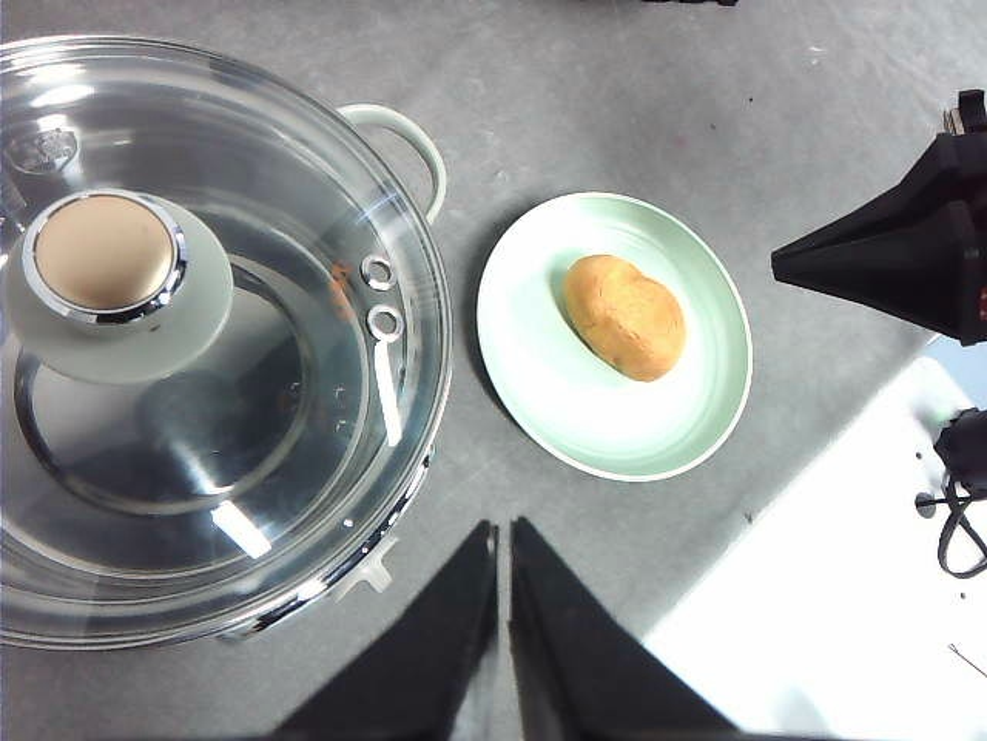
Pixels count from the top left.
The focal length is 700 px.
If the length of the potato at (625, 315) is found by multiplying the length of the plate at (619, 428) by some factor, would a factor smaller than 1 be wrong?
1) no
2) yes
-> 1
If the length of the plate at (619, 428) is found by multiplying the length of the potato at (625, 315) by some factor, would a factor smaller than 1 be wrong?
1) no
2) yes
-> 2
